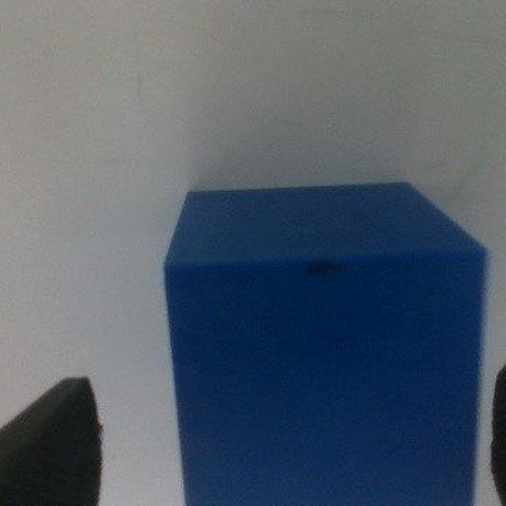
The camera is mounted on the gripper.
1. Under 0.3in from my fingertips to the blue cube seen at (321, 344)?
No.
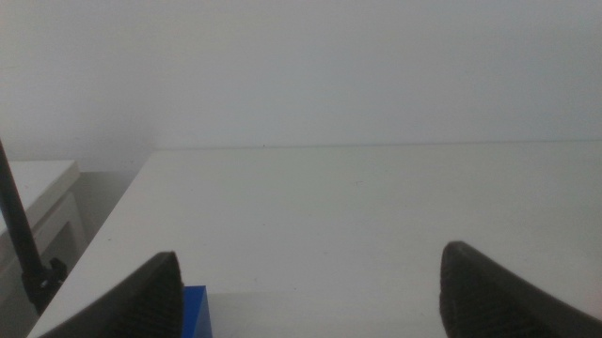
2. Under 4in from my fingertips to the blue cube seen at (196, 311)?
No.
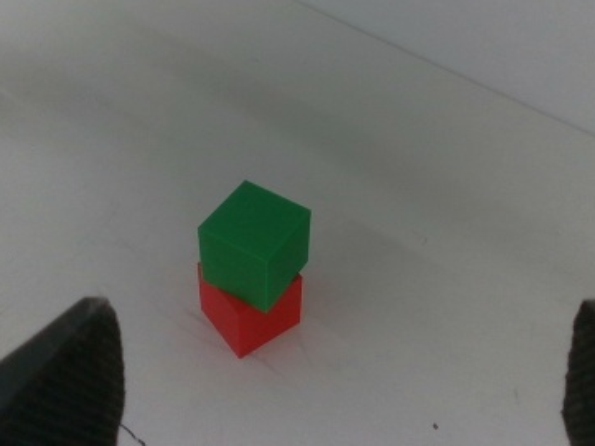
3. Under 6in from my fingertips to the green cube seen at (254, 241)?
No.
